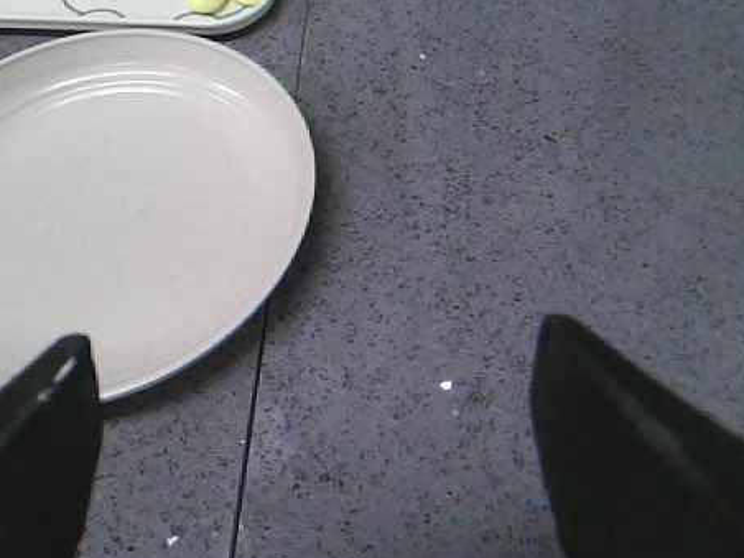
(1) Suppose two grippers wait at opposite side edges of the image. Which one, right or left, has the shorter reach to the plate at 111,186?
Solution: Left
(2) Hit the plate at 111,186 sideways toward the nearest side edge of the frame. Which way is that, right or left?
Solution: Left
